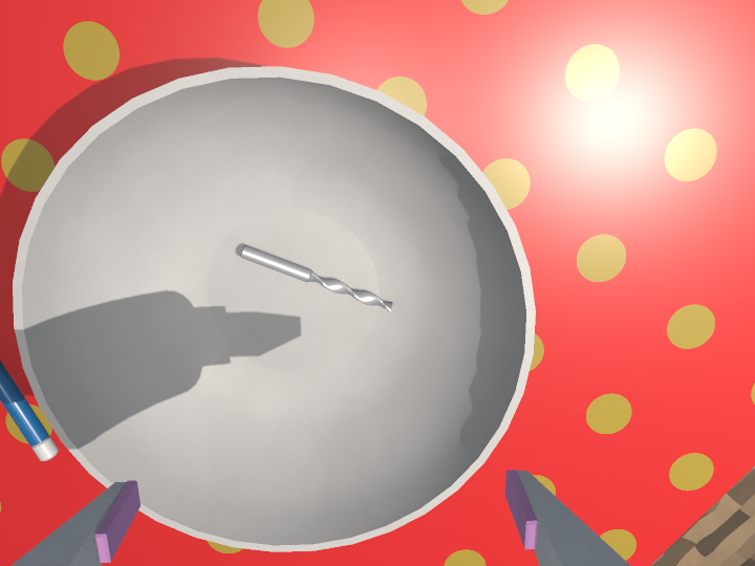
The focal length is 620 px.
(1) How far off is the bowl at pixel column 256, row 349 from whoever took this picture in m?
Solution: The distance from the camera to the bowl is 0.257 metres.
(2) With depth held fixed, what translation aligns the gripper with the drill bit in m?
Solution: The end effector points straight at the drill bit after shifting 0.011 metres to the left and 0.018 metres up.
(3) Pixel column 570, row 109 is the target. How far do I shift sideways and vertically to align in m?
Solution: To aim the arm at pixel column 570, row 109, jog it 0.088 metres to the right and 0.080 metres up.
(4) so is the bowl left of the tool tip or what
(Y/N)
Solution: Y
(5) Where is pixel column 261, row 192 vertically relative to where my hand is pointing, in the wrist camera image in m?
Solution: Measured in the wrist cam image, pixel column 261, row 192's vertical distance from the end effector's aim line is 0.050 metres up.
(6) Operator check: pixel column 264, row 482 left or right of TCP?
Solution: For alignment with pixel column 264, row 482, the direction of travel is left.
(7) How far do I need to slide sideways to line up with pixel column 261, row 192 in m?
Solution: The side-to-side move that centers the gripper on pixel column 261, row 192 is 0.029 metres to the left.
